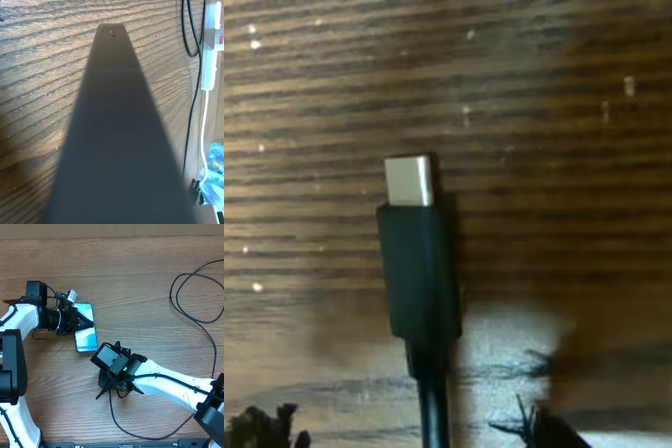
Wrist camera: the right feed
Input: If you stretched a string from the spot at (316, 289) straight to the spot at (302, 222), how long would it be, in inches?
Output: 0.5 inches
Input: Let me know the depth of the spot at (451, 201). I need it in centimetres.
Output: 9.4 centimetres
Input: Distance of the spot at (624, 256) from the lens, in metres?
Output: 0.091 metres
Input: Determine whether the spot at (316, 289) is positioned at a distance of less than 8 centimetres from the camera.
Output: no
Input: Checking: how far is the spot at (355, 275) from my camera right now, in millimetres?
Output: 103 millimetres
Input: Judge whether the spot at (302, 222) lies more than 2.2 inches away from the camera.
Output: yes
